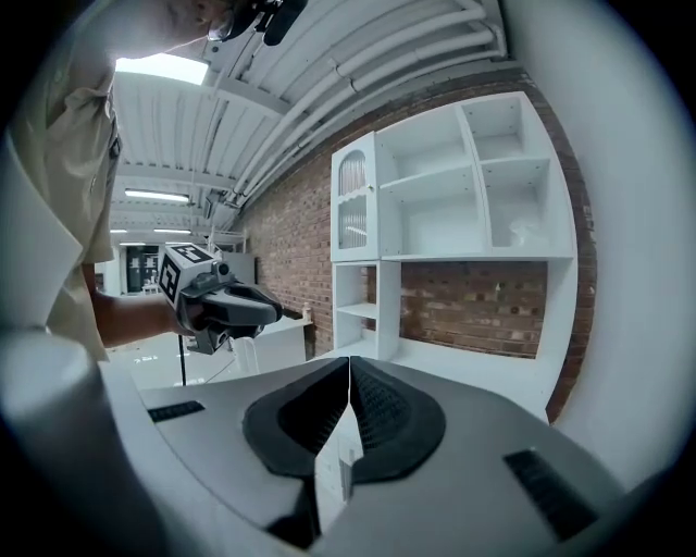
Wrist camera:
Input: Tell me the distance from the viewpoint to the brick wall near (480, 311). In cm, please. A rough figure will do. Don't use digits.
Output: Seventy-two centimetres.
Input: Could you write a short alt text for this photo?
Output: A wide-angle view past gripper jaws toward a white shelving unit against a brick wall.
Input: Less than 54 centimetres from the camera: is that where the spot at (463, 295) is?
Output: No.
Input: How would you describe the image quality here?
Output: Fisheye distortion with dark corners, slightly soft
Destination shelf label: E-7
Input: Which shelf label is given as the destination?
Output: The destination shelf label is E-7.
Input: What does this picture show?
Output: A gripper's dark-padded jaws are in the foreground, with a person on the left wearing another gripper-like device on one hand and a white cabinet with open shelves standing before a brick wall.
